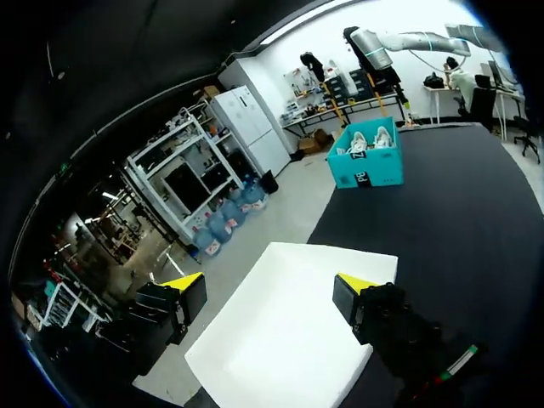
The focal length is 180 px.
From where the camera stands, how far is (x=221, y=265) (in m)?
2.077

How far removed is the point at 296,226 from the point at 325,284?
5.563 ft

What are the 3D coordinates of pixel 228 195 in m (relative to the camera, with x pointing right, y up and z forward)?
(-0.647, 0.198, 2.730)

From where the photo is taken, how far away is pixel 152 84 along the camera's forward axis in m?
2.004

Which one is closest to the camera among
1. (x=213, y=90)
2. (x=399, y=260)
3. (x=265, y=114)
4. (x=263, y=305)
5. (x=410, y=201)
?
(x=263, y=305)

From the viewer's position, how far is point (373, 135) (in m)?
0.808

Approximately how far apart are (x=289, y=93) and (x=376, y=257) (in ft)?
12.805

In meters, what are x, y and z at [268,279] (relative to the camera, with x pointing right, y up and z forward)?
(-0.004, -0.150, 0.361)

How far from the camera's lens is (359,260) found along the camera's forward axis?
0.923ft

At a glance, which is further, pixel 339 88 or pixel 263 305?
pixel 339 88

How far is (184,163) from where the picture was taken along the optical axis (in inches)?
89.65

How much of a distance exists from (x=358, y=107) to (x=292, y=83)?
140.1 cm

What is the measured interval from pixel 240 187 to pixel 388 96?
2737 millimetres

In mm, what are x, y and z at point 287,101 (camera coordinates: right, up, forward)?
(384, 2319, 3385)

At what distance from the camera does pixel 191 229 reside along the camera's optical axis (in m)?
2.382

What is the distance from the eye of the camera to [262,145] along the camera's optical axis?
3.153 meters

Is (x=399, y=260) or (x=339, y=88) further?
(x=339, y=88)

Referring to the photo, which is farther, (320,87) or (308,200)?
(320,87)

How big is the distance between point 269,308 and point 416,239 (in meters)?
0.416

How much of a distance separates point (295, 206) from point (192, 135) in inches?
77.07

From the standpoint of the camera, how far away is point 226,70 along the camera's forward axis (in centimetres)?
284.7

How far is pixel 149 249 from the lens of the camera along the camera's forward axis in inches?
169.30

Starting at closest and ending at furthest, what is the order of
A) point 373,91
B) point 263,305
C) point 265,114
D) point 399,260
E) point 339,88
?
point 263,305 < point 399,260 < point 373,91 < point 339,88 < point 265,114
